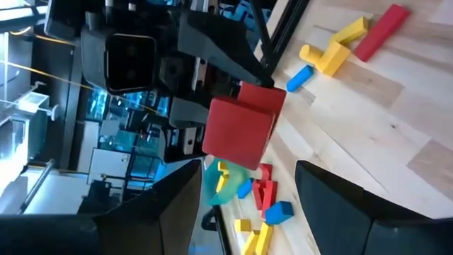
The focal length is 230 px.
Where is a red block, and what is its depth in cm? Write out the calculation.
Position in the image: (391, 21)
Opposite edges: (374, 26), (387, 37)
Size in the image = sqrt((387 - 374)**2 + (37 - 26)**2) = 17 px
True size ~ 2.9 cm
Depth = focal length * true size / size in the image = 230 * 2.9 / 17 = 39.2 cm
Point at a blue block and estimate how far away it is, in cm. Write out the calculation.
Position in the image: (279, 212)
Opposite edges: (265, 219), (292, 206)
Size in the image = sqrt((292 - 265)**2 + (219 - 206)**2) = 30 px
True size ~ 6.6 cm
Depth = focal length * true size / size in the image = 230 * 6.6 / 30 = 50.6 cm
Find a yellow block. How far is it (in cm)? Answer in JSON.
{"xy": [356, 29], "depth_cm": 41.4}
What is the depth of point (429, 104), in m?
0.299
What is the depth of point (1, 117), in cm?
346.2
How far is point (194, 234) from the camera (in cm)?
318.6
